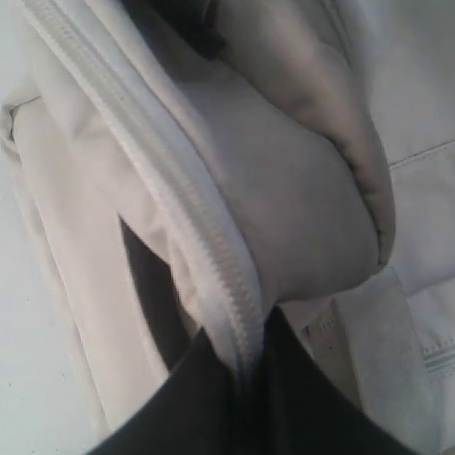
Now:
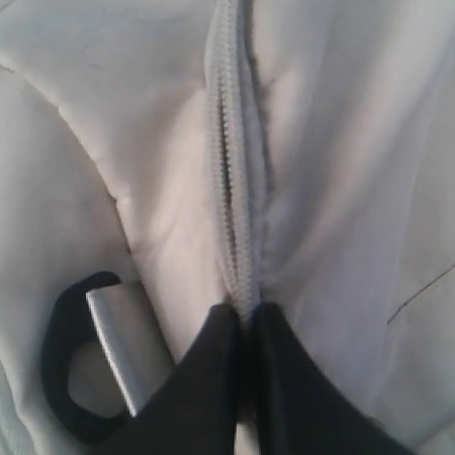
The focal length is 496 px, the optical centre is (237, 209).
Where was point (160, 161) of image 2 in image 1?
out of view
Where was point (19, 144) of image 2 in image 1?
out of view
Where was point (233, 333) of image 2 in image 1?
on the gripper
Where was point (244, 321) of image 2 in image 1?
on the gripper
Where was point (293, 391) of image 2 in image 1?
on the gripper
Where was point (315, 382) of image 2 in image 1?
on the gripper
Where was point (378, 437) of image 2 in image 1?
on the gripper
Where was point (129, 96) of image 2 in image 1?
out of view
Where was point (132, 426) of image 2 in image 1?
on the gripper
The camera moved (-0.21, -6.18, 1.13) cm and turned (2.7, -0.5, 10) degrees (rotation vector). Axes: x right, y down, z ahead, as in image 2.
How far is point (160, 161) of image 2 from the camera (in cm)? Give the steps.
In image 1: out of view, so can't triangulate
Depth by eye ~ 15.4 cm
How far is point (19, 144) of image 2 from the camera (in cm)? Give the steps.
In image 1: out of view, so can't triangulate
Depth by eye ~ 14.8 cm
